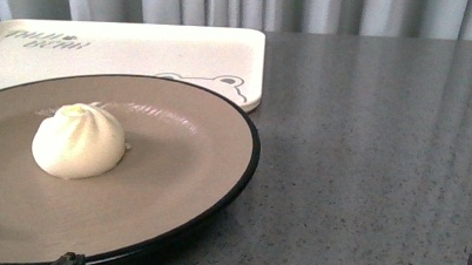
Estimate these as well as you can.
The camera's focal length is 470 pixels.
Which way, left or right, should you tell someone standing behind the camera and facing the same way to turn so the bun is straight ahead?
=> Left.
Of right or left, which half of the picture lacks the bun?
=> Right.
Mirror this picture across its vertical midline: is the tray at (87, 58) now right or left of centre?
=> Right.
